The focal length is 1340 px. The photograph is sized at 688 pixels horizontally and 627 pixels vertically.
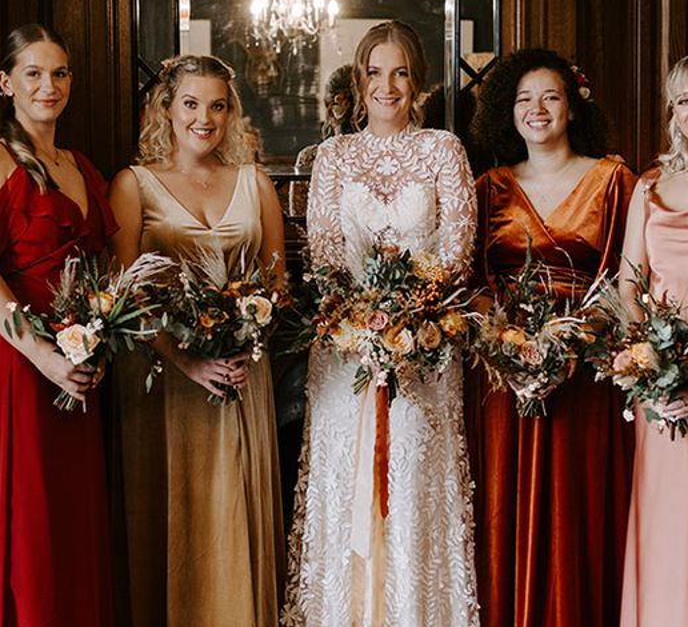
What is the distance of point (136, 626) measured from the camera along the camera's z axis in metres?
3.85

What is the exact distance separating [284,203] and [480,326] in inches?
53.1

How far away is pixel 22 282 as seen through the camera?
11.5 ft

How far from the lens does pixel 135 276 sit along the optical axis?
11.5ft

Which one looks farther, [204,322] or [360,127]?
[360,127]

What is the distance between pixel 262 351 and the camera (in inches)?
143

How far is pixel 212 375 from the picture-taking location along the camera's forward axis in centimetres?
364

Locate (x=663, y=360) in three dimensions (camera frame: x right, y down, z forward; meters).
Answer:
(0.81, 0.12, 3.36)

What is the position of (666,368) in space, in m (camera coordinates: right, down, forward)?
(0.81, 0.14, 3.36)

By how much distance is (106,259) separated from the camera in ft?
12.0

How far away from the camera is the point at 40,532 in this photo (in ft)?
11.4

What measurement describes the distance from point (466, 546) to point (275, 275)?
0.95 meters

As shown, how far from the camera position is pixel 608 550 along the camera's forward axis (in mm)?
3904

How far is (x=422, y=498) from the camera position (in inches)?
150

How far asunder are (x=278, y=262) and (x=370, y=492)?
0.71 meters

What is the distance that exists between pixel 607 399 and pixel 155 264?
1.34 metres

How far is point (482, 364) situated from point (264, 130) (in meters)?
1.29

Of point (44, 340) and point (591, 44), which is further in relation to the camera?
point (591, 44)

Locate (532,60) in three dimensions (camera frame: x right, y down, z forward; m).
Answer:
(0.55, -0.74, 3.93)

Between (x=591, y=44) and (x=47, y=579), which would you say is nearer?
(x=47, y=579)

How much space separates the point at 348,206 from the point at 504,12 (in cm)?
134
